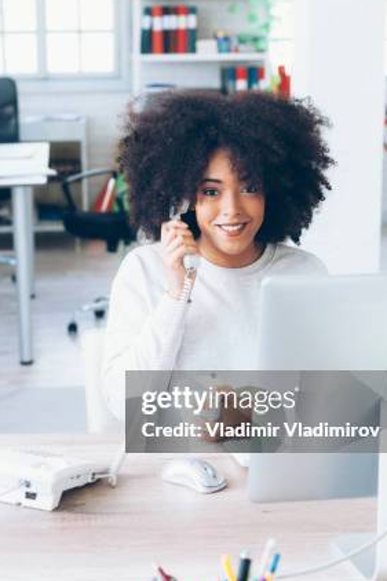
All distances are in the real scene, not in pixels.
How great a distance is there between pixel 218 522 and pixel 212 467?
16cm

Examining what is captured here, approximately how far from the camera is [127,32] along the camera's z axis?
720 cm

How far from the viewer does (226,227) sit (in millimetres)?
2045

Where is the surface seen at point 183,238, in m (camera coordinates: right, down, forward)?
(-0.02, -0.10, 2.06)

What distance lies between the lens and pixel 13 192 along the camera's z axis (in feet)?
15.0

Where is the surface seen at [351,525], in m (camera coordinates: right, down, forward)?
(0.22, 0.33, 1.45)

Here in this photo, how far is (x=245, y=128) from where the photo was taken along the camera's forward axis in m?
2.09

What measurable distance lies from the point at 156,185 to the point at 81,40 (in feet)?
17.8

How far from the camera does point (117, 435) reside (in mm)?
1790

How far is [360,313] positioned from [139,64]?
5.87m

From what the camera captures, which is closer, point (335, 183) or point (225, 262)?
point (225, 262)

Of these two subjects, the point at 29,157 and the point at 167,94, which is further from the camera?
the point at 29,157

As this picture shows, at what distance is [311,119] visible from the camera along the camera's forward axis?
87.3 inches

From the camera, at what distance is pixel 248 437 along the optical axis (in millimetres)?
1709

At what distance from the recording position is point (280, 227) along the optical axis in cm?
219

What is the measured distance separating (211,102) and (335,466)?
3.37 feet

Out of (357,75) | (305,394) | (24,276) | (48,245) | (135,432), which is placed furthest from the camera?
(48,245)

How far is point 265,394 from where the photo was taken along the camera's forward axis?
4.71 feet

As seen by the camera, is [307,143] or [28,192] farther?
[28,192]

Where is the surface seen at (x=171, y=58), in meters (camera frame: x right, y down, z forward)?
(-0.15, -1.54, 6.79)

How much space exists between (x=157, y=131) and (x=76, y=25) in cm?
540

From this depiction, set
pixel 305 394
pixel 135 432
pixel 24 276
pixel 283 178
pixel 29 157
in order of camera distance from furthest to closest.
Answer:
1. pixel 29 157
2. pixel 24 276
3. pixel 283 178
4. pixel 135 432
5. pixel 305 394

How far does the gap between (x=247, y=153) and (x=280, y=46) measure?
218 inches
